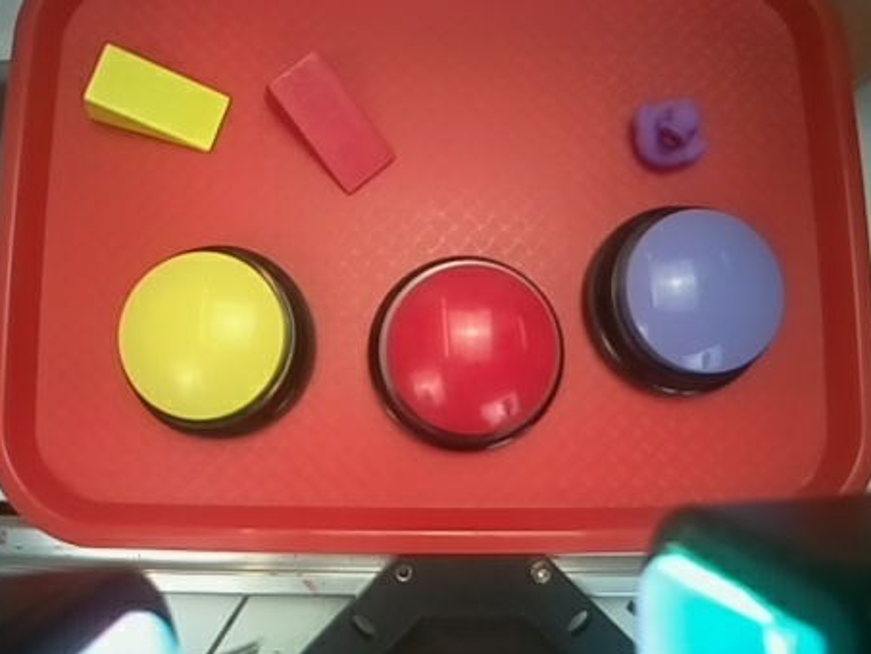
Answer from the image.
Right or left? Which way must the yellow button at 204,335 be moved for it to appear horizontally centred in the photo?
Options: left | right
right
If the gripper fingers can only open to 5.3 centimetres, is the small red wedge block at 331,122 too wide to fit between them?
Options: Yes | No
No
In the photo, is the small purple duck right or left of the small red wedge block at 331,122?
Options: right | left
right
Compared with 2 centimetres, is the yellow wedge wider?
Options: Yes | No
Yes
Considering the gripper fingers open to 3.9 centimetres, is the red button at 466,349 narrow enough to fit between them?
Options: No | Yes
No
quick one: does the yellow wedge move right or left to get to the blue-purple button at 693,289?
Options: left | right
right
